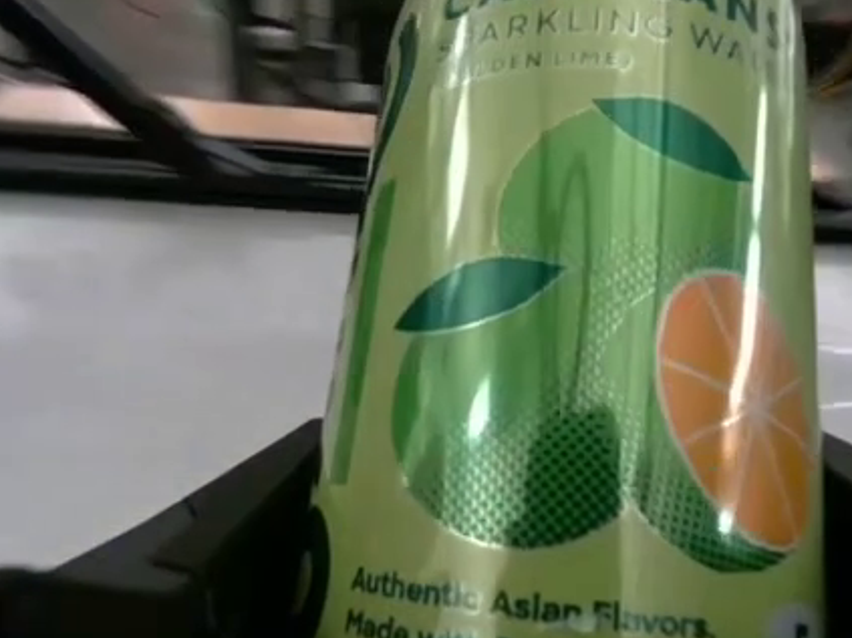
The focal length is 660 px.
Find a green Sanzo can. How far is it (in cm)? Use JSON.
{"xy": [566, 554], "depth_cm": 6.2}
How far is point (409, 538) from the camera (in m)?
0.07
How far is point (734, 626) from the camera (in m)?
0.06
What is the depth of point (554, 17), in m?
0.08
